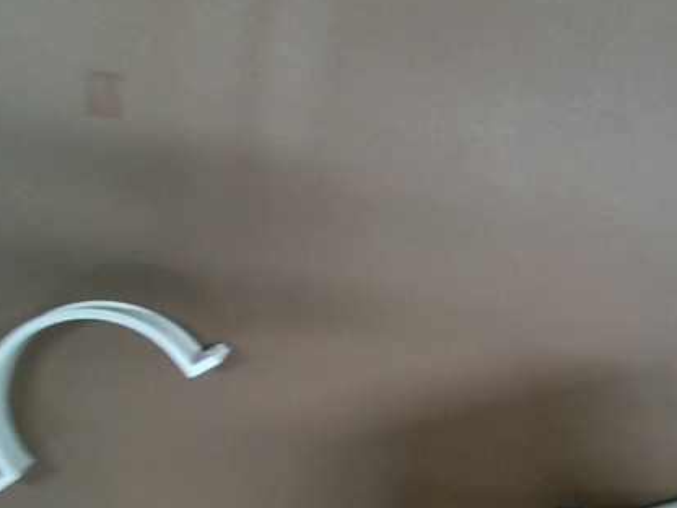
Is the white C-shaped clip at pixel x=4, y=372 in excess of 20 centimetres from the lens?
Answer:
yes
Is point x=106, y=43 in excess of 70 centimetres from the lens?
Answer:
no
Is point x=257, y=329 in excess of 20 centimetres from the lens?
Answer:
yes
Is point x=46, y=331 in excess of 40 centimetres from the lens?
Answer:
yes
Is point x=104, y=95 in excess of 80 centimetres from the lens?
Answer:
no
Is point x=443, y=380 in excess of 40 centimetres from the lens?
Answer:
yes
